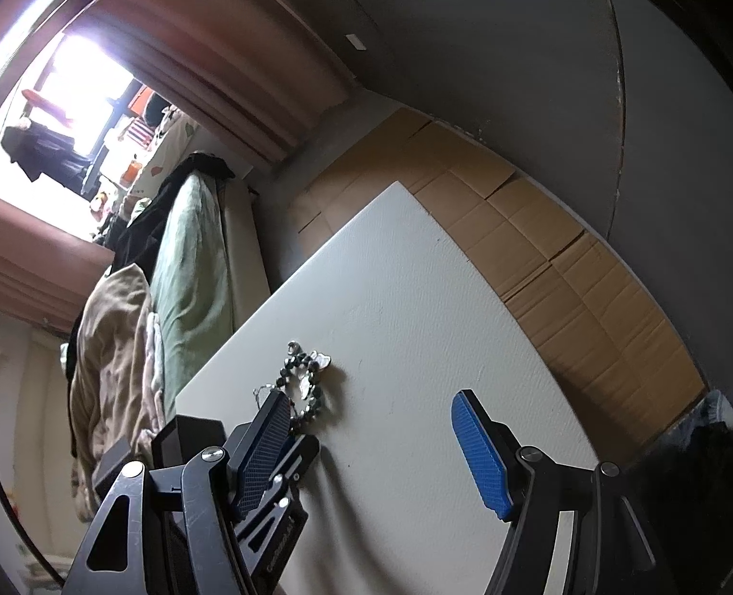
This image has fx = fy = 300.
Q1. Find out if the spot at column 166, row 198 is farther than 40cm from the camera
A1. yep

Q2. Find the depth of the spot at column 359, row 465. Report lengths in centimetres.
A2. 18.0cm

Q3. Which sits in front relative to the camera, the spot at column 298, row 206 or the spot at column 449, row 477?
A3. the spot at column 449, row 477

Q4. At what distance from the camera does the spot at column 555, row 268 appear in centimetres?
A4. 54.3cm

